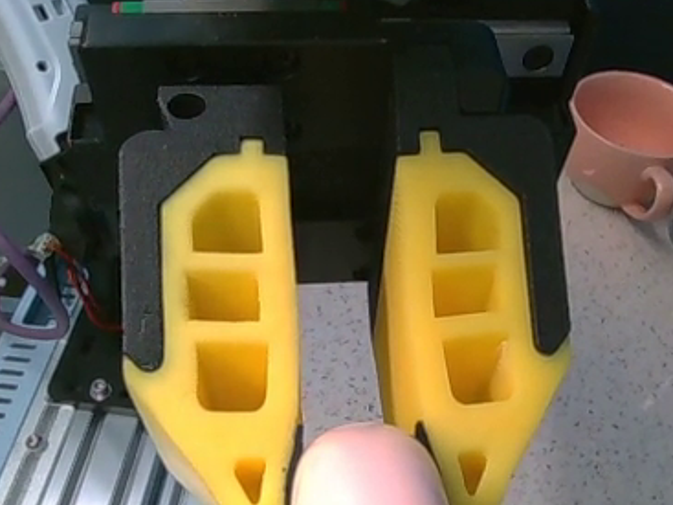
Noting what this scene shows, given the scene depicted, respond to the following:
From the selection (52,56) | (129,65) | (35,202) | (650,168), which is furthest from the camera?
(35,202)

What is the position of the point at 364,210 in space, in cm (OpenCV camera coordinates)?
(0.6, -0.9, 15.7)

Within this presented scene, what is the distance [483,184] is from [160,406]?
6.4cm

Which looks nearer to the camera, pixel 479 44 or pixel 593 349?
pixel 479 44

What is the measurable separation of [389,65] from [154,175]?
4.8 centimetres

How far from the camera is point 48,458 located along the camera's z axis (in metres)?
0.44

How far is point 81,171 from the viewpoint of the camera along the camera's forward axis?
0.40m

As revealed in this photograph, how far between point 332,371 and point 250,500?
39.7cm

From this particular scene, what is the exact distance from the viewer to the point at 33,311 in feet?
1.71

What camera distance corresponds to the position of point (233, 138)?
127 mm

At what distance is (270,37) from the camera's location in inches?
5.35

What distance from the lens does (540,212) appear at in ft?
0.40

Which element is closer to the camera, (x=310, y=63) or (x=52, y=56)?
(x=310, y=63)

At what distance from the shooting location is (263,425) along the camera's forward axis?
103 mm

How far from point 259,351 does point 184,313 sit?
1.3 centimetres

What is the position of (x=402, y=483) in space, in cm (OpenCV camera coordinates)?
(0.8, 2.7, 8.1)

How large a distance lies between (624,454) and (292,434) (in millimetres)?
421

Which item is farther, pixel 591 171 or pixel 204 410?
pixel 591 171

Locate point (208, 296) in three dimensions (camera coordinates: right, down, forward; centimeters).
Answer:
(-2.0, 0.7, 11.6)

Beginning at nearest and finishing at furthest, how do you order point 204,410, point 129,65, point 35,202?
point 204,410
point 129,65
point 35,202

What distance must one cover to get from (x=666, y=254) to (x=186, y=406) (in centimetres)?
57.6

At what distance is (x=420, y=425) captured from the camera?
10.5 cm

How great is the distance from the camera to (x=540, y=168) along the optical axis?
126 millimetres
